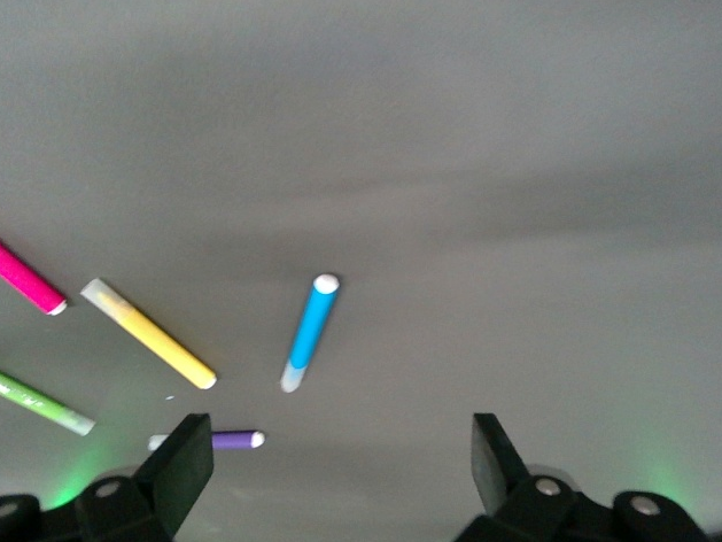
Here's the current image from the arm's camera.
camera depth of the surface at (380, 265): 12 inches.
viewer distance to the surface at (336, 162): 10 inches.
closer to camera (the surface at (395, 278) vs the surface at (84, 397)): The surface at (395, 278).
the surface at (8, 214) distance from lens: 12 inches.
nearer the camera, the surface at (307, 77) or the surface at (402, 370): The surface at (307, 77).
line length the surface at (8, 214) to the surface at (336, 162): 9 inches.
Euclidean the surface at (380, 265)–the surface at (307, 77): 5 inches.
